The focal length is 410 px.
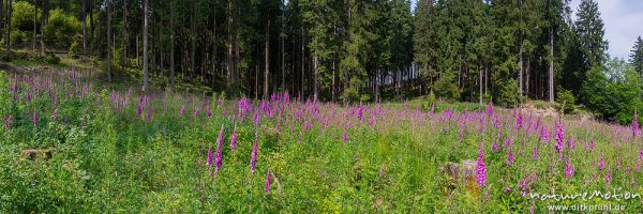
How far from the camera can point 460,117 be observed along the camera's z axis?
999cm

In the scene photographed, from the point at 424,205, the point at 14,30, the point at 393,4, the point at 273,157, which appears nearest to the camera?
the point at 424,205

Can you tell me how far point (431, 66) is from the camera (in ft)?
174

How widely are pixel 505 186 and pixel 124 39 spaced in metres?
35.4

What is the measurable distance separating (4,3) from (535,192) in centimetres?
5340

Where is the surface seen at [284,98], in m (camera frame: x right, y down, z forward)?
(-0.90, -0.20, 9.91)

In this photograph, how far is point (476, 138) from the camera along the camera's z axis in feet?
25.5

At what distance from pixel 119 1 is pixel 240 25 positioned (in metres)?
17.2

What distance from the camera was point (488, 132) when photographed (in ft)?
26.1

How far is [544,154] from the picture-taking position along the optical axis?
6008mm

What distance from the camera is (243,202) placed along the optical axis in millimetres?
4320

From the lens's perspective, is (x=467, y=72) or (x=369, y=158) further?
(x=467, y=72)

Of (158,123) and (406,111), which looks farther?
(406,111)

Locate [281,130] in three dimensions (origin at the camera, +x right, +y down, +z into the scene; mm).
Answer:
(-821, 471, 8305)

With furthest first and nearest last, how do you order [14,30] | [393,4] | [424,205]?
[393,4], [14,30], [424,205]

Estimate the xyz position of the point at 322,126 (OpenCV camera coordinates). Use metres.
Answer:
(0.01, 0.41, 8.43)

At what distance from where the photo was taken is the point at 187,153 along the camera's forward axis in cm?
645

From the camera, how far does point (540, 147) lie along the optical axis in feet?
22.0

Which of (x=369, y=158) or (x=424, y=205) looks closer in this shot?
(x=424, y=205)

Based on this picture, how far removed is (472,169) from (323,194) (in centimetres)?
225

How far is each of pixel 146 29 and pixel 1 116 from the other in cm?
1791

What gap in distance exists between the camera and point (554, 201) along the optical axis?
182 inches

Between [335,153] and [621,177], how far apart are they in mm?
4239
